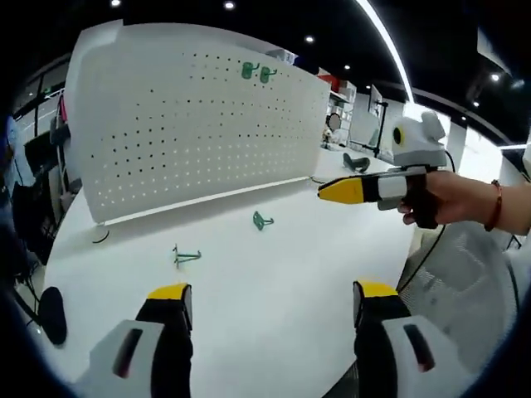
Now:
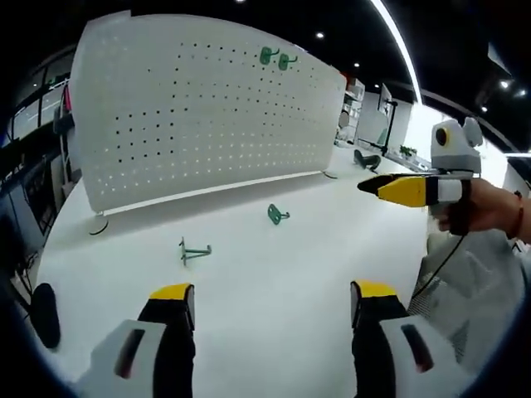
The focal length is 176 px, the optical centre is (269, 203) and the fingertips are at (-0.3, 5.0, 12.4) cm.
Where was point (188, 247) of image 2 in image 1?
[180, 251]
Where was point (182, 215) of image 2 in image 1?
[174, 224]
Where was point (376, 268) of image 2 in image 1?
[361, 267]
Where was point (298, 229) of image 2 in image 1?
[284, 233]
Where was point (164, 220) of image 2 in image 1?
[159, 228]
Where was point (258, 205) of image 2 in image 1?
[245, 212]
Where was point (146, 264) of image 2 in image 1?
[144, 268]
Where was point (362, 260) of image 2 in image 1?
[351, 262]
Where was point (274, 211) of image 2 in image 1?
[258, 218]
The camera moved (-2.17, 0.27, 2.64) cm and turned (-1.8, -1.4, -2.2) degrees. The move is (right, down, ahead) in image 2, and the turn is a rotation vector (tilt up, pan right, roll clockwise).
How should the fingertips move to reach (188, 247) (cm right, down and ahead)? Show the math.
In image 1: (180, 251)
Lens distortion: too large to triangulate
Depth by eye ≈ 23.0 cm
Right of the camera ≈ -11.8 cm
Down from the camera ≈ 6.3 cm
Offset = (right, down, depth) − fingertips = (-11.8, 6.3, 23.0) − (-0.3, 5.0, 12.4) = (-11.5, 1.3, 10.6) cm
Would closing now pinch that exact spot? no
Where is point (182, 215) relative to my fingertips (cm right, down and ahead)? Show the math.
In image 1: (174, 224)
Lens distortion: too large to triangulate
Depth by eye ≈ 28.7 cm
Right of the camera ≈ -15.7 cm
Down from the camera ≈ 2.3 cm
Offset = (right, down, depth) − fingertips = (-15.7, 2.3, 28.7) − (-0.3, 5.0, 12.4) = (-15.4, -2.7, 16.3) cm
Would closing now pinch that exact spot? no
